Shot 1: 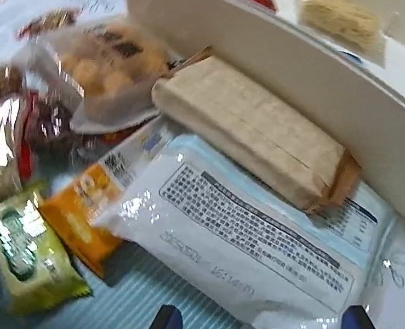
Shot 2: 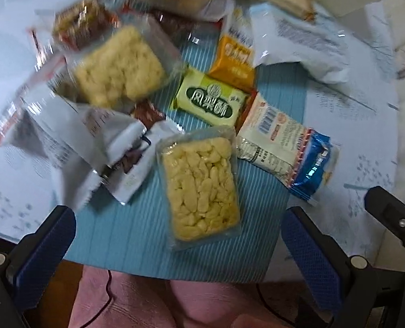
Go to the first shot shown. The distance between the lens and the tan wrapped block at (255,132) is 17.4 centimeters.
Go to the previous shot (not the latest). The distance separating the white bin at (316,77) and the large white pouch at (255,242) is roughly 9.5 centimeters.
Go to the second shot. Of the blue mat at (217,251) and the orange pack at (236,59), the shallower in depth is the orange pack.
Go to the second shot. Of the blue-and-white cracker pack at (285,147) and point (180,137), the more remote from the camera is the blue-and-white cracker pack at (285,147).
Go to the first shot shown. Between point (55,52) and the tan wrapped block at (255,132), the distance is 14.1 centimeters.
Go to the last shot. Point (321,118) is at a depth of 28.2 centimeters.
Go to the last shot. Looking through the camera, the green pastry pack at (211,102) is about 22.2 centimeters away.
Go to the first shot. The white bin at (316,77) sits 17.3 centimeters from the camera.
